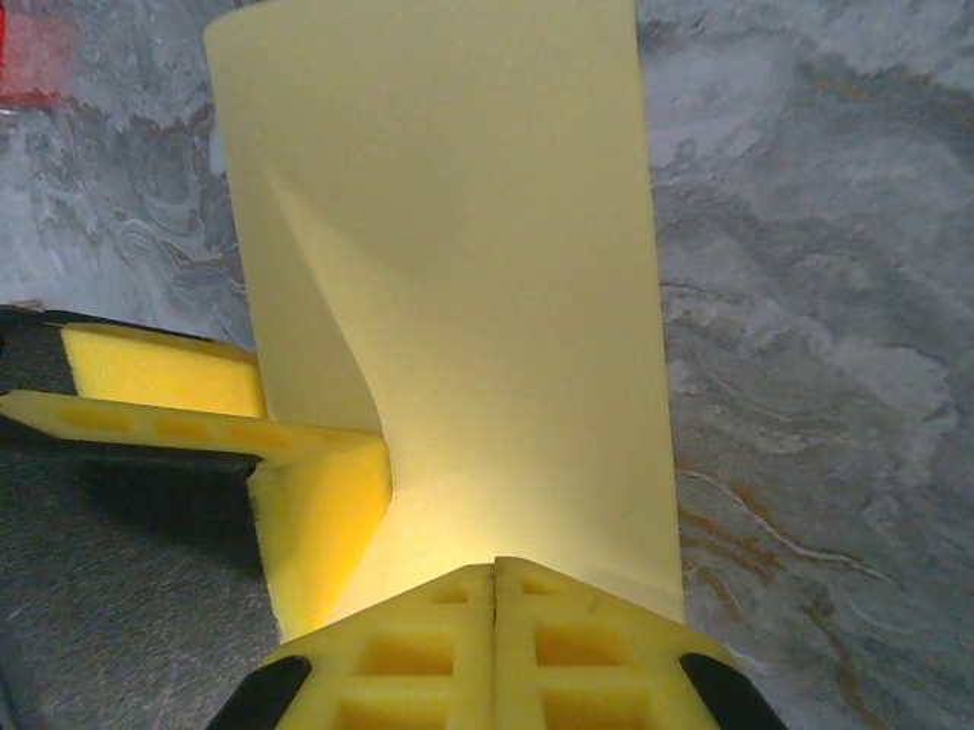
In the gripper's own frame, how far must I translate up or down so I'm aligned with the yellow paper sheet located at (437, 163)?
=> up 2.3 inches
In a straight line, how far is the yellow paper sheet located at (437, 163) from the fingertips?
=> 3.0 inches
